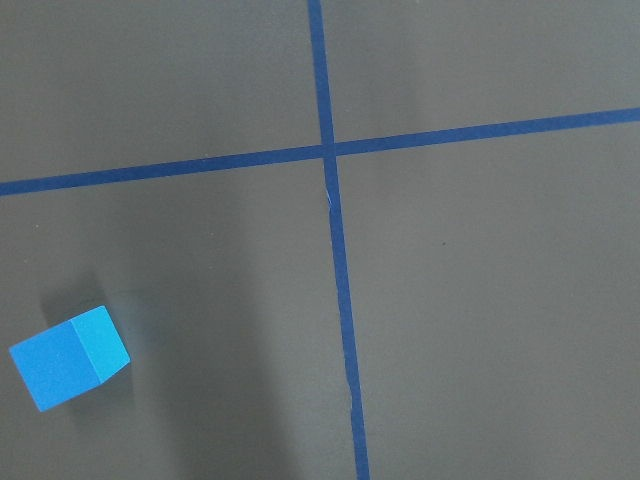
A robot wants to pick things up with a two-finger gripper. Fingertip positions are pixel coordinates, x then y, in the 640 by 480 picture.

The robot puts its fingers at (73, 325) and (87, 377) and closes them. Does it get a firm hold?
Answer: No

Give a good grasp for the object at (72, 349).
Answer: [[50, 298], [104, 406]]

